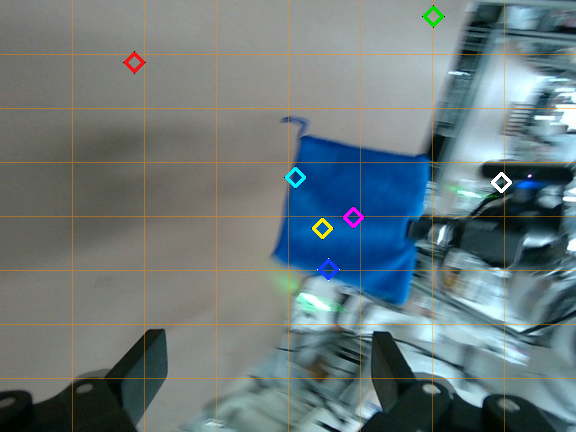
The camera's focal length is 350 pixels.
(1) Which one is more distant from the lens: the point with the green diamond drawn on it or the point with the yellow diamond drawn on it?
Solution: Of the two, the point with the green diamond drawn on it and the point with the yellow diamond drawn on it, the farther is the point with the green diamond drawn on it.
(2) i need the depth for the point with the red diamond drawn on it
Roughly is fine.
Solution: The camera is separated from the point with the red diamond drawn on it by 45 cm.
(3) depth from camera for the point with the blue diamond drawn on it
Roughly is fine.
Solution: The camera is separated from the point with the blue diamond drawn on it by 42 cm.
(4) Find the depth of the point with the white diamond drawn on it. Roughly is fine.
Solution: The point with the white diamond drawn on it has a depth from the camera of 40 cm.
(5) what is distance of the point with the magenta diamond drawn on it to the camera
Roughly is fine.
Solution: From the lens, the point with the magenta diamond drawn on it is about 40 cm away.
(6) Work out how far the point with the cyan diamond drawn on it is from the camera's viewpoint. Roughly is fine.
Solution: From the lens, the point with the cyan diamond drawn on it is about 43 cm away.
